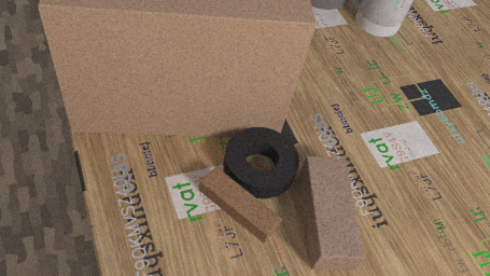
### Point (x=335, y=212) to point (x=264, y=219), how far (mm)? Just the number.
61

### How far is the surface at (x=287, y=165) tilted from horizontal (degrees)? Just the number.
0

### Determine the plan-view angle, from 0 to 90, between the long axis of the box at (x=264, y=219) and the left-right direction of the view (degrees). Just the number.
40

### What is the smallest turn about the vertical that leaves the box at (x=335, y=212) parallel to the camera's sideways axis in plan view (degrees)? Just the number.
88

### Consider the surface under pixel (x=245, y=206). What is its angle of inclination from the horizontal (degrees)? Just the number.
0

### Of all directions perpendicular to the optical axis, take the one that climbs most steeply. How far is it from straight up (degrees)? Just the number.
51

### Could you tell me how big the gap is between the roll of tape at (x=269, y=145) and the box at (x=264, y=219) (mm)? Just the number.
3

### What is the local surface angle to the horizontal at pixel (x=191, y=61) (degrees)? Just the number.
90

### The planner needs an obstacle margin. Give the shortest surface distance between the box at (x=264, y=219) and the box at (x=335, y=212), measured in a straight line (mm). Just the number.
25

